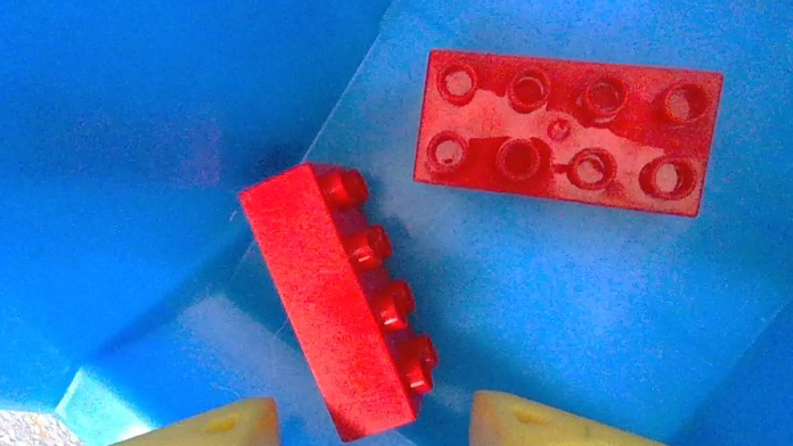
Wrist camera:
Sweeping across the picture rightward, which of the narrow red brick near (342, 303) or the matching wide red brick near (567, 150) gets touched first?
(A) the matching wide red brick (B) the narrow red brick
B
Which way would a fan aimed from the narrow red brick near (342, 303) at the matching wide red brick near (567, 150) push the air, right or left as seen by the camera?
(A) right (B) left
A
